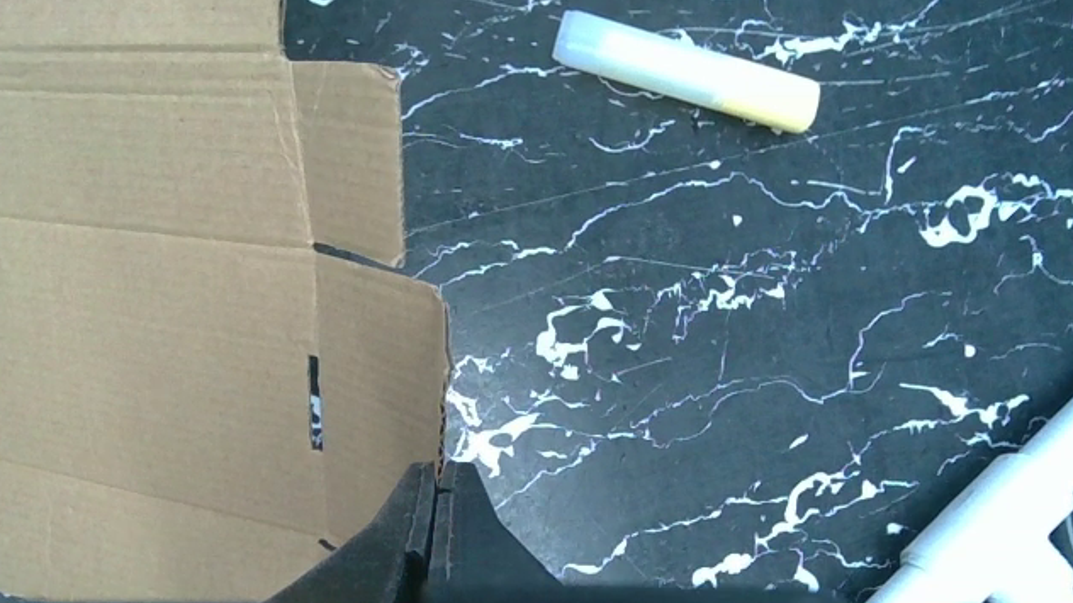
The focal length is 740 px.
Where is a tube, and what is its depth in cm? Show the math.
Location: (688, 72)
Edges: (557, 32), (816, 110)
Size in pixels = sqrt((816 - 557)^2 + (110 - 32)^2) = 270 px
Real size: about 11.8 cm
Depth = focal length * real size / size in pixels = 740 * 11.8 / 270 = 32.3 cm
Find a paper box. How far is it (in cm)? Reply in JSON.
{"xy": [97, 316], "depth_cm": 21.8}
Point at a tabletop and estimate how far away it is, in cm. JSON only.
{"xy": [776, 316], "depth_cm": 32.9}
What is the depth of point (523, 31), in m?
0.325
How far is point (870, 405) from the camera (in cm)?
33.1
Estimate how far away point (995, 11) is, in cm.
35.1
